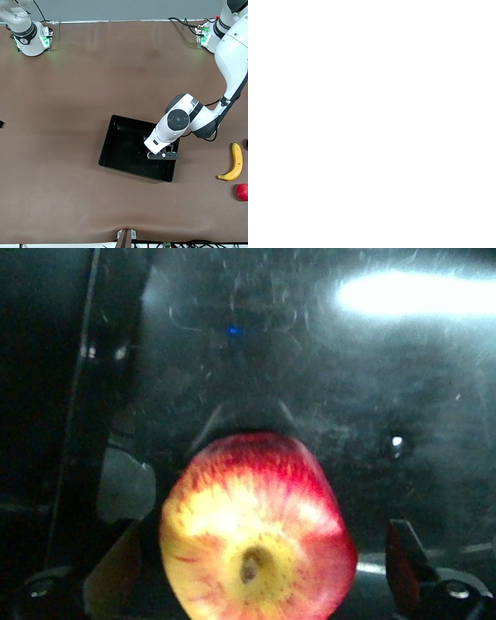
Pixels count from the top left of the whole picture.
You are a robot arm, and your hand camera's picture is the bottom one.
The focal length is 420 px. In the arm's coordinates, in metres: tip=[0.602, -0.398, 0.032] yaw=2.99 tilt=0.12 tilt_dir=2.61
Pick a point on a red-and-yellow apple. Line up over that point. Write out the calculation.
Red-and-yellow apple: at (259, 537)
Where the gripper would land: (262, 543)
Error right in the image ~ -0.002 m
Error up in the image ~ 0.020 m
Image right, in the arm's axes = (cos(yaw), sin(yaw)) = (cos(2.99), sin(2.99)) = (-0.989, 0.151)
Image up, in the arm's axes = (-sin(yaw), cos(yaw)) = (-0.151, -0.989)
Move = error right * image right + error up * image up = -0.002 * (-0.989, 0.151) + 0.020 * (-0.151, -0.989) = (-0.001, -0.020) m
Target = tip + move = (0.602, -0.398) + (-0.001, -0.020) = (0.601, -0.418) m
Distance to move = sqrt((-0.001)**2 + (-0.020)**2) = 0.02002 m
Lined up before the move (within 0.02 m)? 0.02002 >= 0.02, so no
